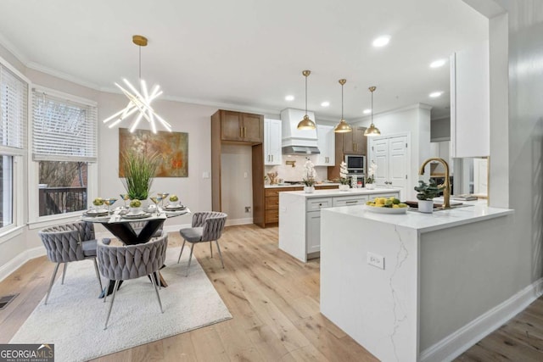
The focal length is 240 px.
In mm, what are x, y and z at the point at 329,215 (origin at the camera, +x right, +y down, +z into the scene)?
(469, 280, 1943)

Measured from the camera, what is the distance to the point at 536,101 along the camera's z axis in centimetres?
240

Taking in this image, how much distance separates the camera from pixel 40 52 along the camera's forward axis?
10.0 ft

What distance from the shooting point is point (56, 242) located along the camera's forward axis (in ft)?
7.09

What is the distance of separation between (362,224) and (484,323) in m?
1.23

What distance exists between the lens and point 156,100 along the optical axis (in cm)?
475

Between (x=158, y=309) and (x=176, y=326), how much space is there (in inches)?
13.7

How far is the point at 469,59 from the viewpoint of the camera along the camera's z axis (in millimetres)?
2324

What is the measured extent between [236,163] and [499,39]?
15.2 ft

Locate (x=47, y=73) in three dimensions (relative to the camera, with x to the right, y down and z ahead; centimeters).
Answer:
(-327, -158, 353)

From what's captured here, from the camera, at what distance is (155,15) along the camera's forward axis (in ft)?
7.76

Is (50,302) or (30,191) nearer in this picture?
(50,302)

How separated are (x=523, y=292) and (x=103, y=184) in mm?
5763

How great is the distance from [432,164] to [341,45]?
16.8 feet

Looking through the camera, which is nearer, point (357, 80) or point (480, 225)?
point (480, 225)

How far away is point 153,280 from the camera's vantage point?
2.11 m

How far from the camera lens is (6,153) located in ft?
9.45

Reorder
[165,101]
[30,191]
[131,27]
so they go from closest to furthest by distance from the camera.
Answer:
[131,27]
[30,191]
[165,101]

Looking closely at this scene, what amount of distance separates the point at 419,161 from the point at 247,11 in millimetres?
5080

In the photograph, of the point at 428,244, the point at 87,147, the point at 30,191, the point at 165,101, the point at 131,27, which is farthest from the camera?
the point at 165,101

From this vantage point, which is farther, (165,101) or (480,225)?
(165,101)

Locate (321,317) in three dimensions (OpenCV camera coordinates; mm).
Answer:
(423, 1143, 2018)

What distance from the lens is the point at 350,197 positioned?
142 inches
